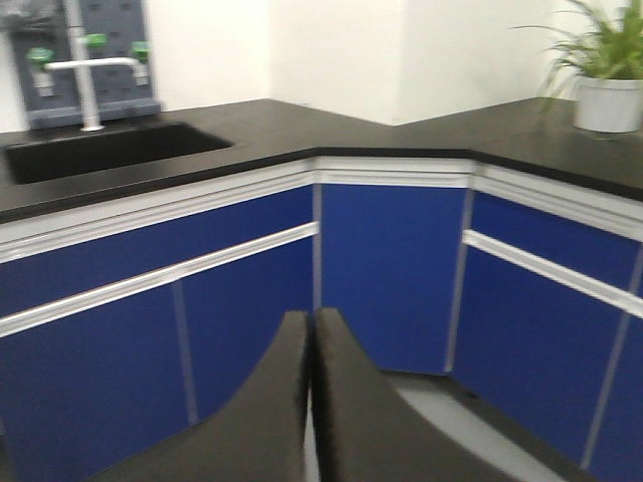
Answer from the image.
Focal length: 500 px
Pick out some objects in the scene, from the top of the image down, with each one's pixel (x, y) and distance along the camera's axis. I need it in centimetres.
metal faucet: [40, 58]; 117.1 cm
green potted plant: [606, 61]; 121.2 cm
black sink: [29, 163]; 129.7 cm
blue cabinet: [389, 255]; 129.4 cm
blue cabinet: [31, 281]; 94.4 cm
blue cabinet: [233, 311]; 124.4 cm
blue cabinet: [538, 348]; 113.3 cm
blue cabinet: [82, 393]; 107.5 cm

